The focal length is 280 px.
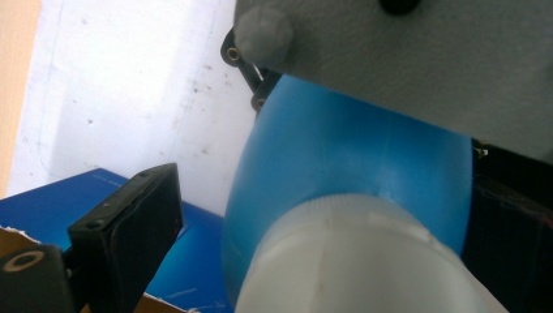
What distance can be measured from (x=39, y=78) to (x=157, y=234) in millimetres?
401

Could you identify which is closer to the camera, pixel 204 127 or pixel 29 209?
pixel 29 209

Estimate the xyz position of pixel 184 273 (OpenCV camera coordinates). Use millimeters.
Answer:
(-85, 107, 259)

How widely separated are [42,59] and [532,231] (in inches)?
18.77

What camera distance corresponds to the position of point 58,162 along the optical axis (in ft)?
1.253

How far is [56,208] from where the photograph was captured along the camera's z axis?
10.73 inches

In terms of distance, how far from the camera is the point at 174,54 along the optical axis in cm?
33.9

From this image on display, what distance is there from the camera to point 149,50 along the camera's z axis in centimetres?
34.0

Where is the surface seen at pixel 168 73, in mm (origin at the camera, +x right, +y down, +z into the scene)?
(-132, -102, 345)

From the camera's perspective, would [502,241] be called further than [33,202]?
No

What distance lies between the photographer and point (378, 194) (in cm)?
6.3

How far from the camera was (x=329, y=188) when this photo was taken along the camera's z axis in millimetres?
64

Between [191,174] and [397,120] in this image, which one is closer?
[397,120]

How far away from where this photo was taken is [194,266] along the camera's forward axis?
10.72 inches

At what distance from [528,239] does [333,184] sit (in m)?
0.049

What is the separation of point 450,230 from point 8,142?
0.519 meters

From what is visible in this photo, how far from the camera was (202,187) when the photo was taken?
14.72 inches

